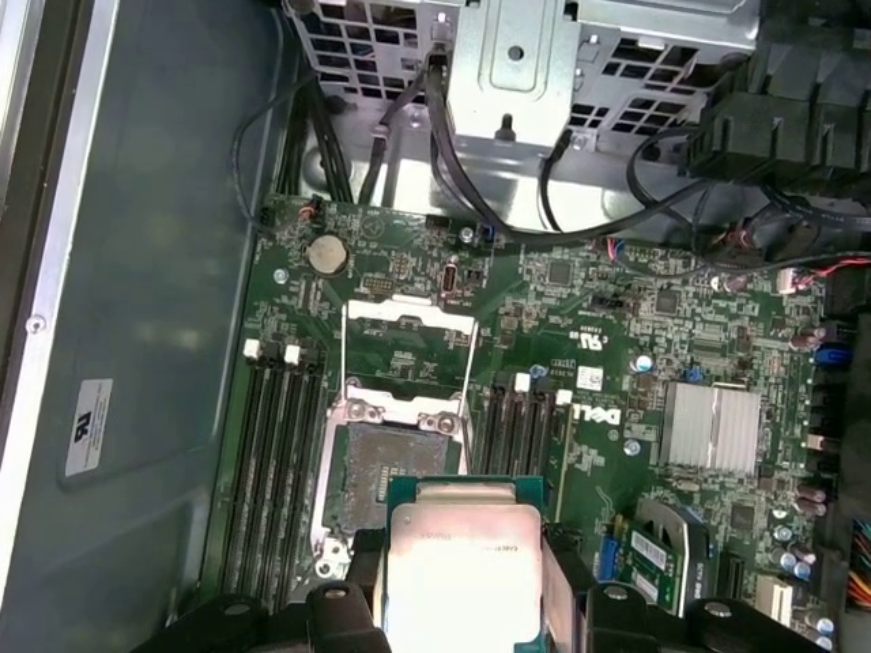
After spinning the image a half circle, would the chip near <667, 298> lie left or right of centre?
Left
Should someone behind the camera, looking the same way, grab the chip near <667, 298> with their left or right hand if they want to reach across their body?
Left
